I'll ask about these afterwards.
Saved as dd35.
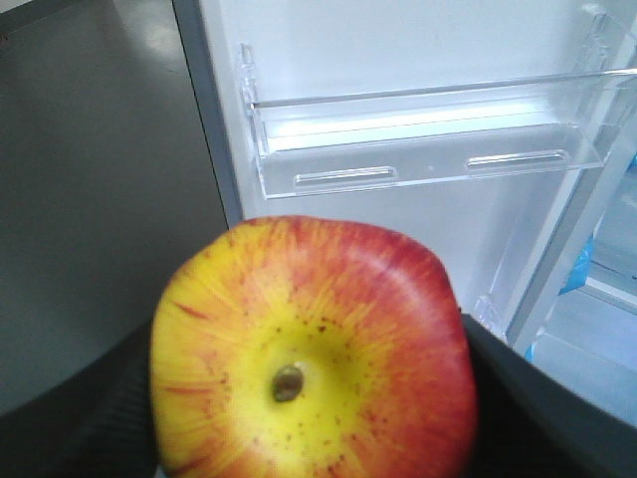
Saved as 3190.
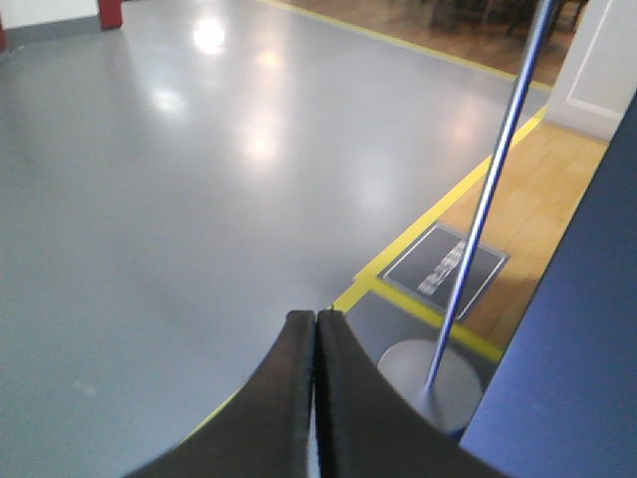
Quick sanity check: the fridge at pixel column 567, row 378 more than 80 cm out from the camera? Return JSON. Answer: {"value": false}
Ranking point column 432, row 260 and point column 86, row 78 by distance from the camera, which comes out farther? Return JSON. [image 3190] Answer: {"value": "point column 86, row 78"}
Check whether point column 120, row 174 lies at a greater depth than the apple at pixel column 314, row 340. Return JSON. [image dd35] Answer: {"value": true}
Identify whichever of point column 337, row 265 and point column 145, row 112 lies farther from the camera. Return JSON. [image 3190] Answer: {"value": "point column 145, row 112"}
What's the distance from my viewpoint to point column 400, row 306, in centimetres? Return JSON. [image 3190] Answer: {"value_cm": 153.9}
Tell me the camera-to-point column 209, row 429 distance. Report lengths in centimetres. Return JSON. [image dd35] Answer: {"value_cm": 6.9}
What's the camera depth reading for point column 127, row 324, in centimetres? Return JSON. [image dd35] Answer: {"value_cm": 156.2}
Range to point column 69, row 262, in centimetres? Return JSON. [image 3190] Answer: {"value_cm": 155.1}
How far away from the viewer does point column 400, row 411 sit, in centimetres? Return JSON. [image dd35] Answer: {"value_cm": 8.0}
